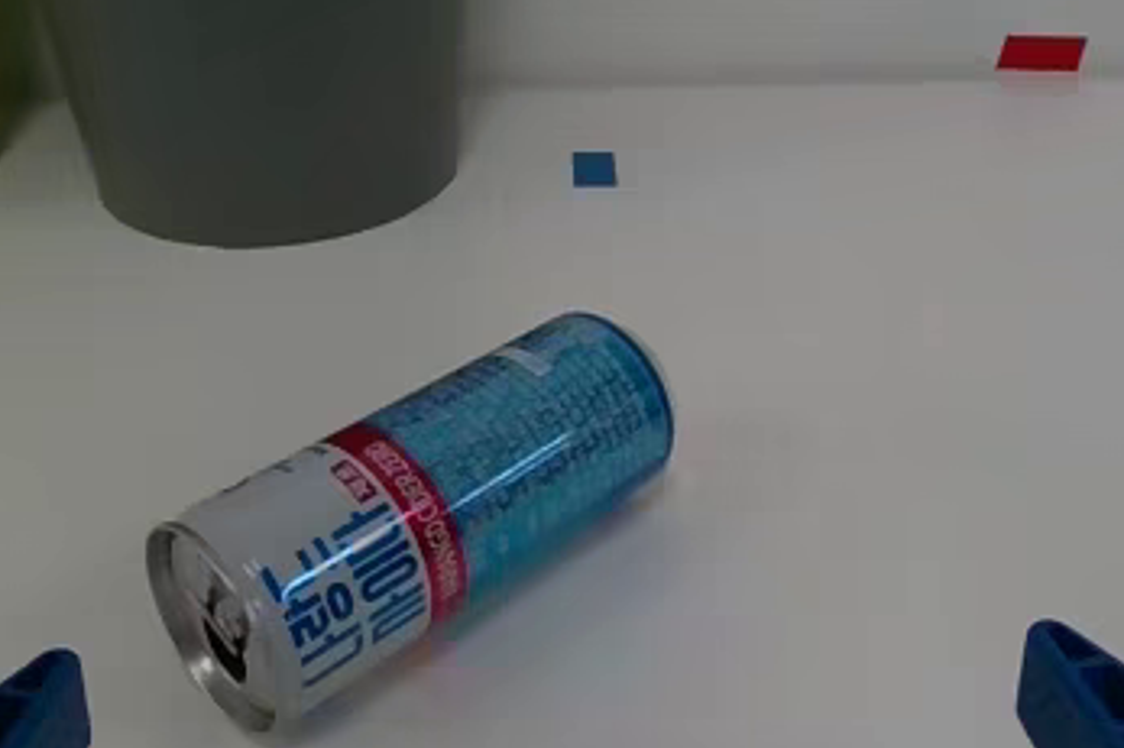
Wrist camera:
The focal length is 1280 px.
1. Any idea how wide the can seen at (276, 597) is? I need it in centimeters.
5.0 centimeters.
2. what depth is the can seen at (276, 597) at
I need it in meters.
0.266 meters.
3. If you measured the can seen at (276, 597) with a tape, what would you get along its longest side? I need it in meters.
0.140 meters.
